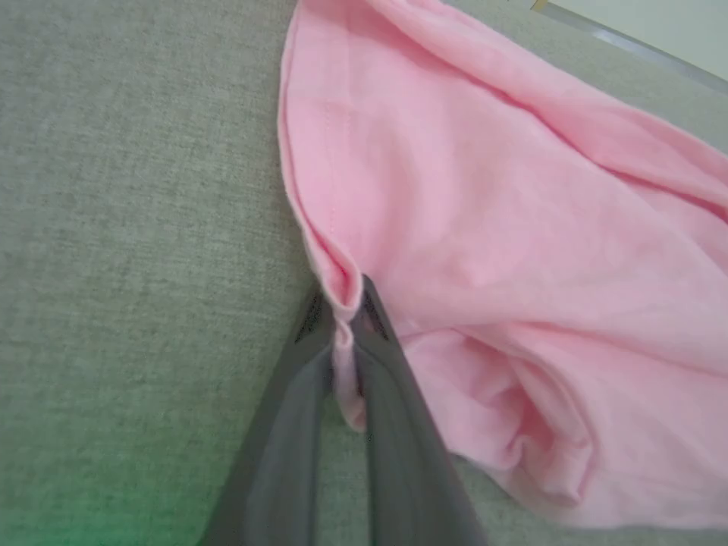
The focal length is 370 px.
How far is pixel (x=208, y=318) from where the picture was taken? Give it in cm. Tell me briefly.
Answer: I'd estimate 8.3 cm.
the depth at pixel (x=16, y=283)? Give it in cm. Tell me briefly.
Answer: It's about 7.1 cm away.
what's the real distance pixel (x=619, y=192) to pixel (x=16, y=283)
Give it in cm. Tell me briefly.
Answer: 17.9 cm
What's the range from the camera to pixel (x=189, y=366)? Give it in cm. Tell me briefly.
Answer: Close to 7.8 cm.
